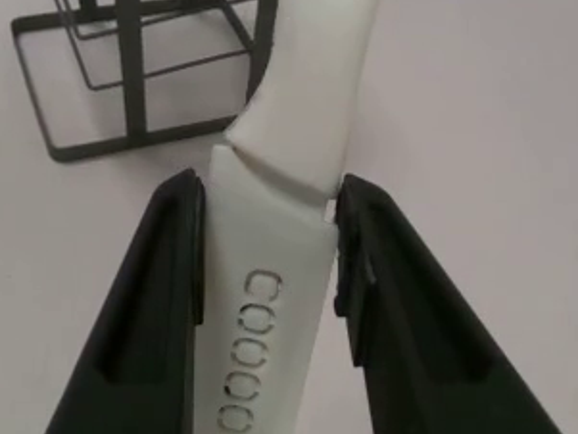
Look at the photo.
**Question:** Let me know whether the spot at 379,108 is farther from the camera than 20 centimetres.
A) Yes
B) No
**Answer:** A

